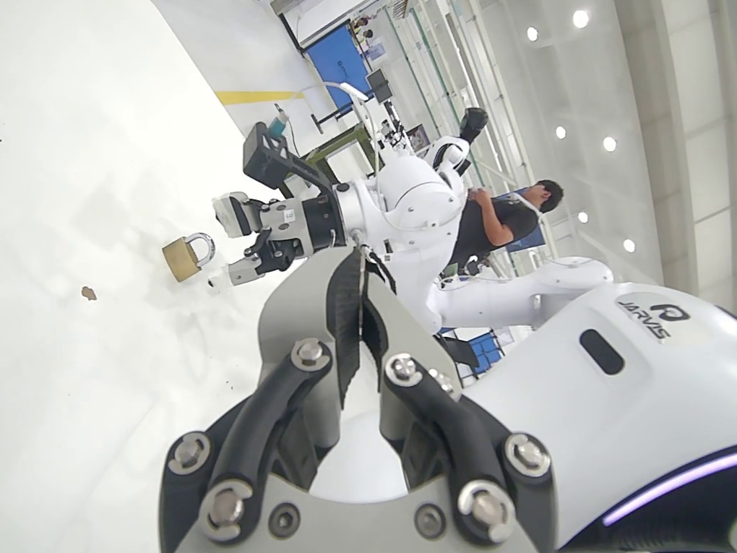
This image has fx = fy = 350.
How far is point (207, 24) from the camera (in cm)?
262.4
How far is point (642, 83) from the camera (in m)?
3.878
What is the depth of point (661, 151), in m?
4.125
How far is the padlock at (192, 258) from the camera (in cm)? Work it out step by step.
Real size ≈ 4.1 cm
Opposite edges: (182, 238), (199, 270)
Size in pixels = sqrt((199 - 182)^2 + (270 - 238)^2) = 36 px
Depth = focal length * real size / size in pixels = 350 * 4.1 / 36 = 39.9 cm
